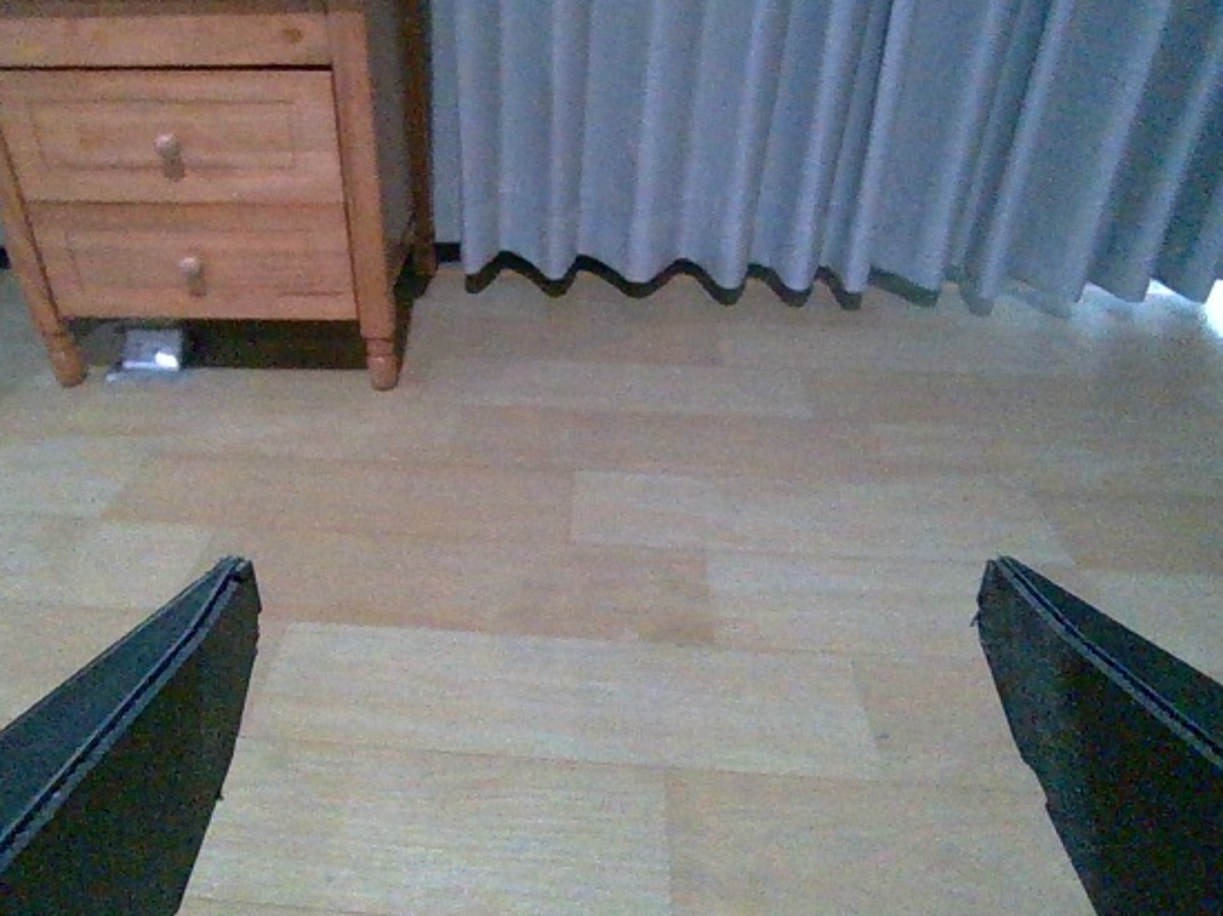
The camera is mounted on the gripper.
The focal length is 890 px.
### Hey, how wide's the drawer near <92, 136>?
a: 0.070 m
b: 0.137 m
b

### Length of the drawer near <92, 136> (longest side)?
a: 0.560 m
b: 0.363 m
b

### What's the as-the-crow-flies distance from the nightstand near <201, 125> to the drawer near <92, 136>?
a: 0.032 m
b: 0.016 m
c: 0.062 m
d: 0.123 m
d

